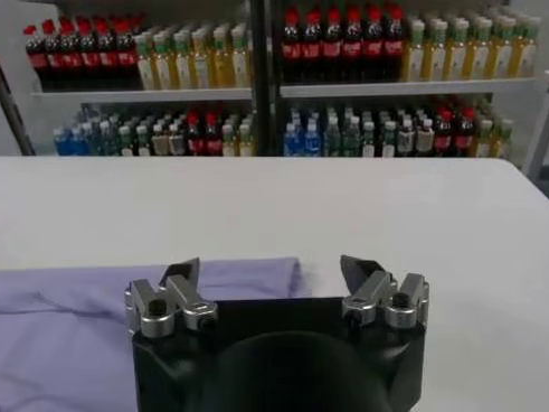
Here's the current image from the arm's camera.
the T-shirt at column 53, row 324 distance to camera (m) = 0.35
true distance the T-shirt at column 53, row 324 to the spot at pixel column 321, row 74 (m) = 1.24
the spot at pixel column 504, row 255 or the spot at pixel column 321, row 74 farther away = spot at pixel column 321, row 74
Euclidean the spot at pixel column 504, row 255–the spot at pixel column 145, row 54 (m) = 1.37
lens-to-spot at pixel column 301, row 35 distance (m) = 1.31
